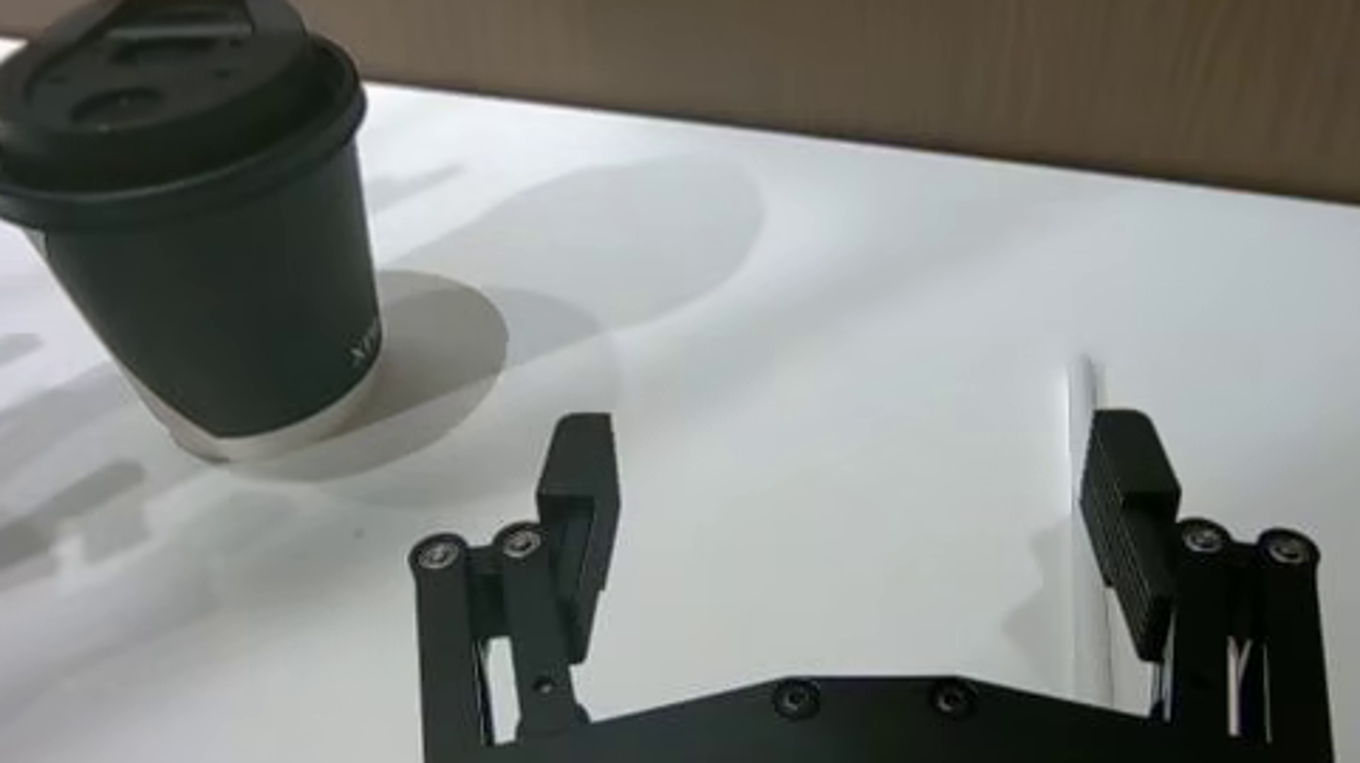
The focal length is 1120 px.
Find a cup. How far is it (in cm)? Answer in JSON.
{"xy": [185, 213], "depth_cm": 24.2}
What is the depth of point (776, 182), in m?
0.411
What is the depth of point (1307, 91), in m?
0.370
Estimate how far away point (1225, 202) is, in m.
0.393
